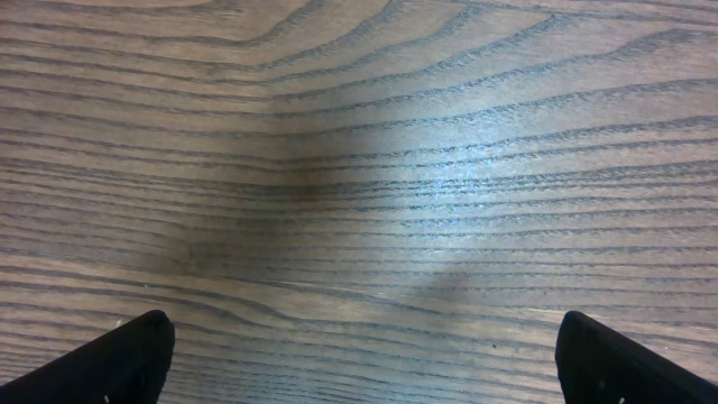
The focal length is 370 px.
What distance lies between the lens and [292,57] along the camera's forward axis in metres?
0.15

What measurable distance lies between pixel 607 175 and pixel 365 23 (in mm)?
117

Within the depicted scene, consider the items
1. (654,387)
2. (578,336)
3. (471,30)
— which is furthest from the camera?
(471,30)

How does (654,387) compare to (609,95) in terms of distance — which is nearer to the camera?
(654,387)

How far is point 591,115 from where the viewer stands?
5.80 inches

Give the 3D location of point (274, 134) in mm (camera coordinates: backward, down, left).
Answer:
(-149, -28, 36)

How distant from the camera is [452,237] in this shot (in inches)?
5.89

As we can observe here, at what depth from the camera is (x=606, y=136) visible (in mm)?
148

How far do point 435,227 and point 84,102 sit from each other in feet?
0.51

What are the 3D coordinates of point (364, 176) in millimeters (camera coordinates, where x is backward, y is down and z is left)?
(-149, -11, -1)

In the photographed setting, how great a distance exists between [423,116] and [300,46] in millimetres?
58

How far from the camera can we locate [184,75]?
0.15 m

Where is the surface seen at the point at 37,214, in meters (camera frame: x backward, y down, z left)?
(-0.152, 0.005, 0.136)

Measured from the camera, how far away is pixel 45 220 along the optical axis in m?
0.15

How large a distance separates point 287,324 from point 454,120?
0.357 ft

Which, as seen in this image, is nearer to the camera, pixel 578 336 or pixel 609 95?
pixel 578 336

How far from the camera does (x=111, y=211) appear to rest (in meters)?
0.15

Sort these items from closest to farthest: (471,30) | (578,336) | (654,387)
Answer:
(654,387), (578,336), (471,30)

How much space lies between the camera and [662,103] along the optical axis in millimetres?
147

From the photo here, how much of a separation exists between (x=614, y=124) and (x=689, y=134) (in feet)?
0.10

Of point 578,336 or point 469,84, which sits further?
point 469,84

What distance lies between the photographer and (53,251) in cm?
15.2

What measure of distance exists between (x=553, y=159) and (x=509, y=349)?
0.08 m
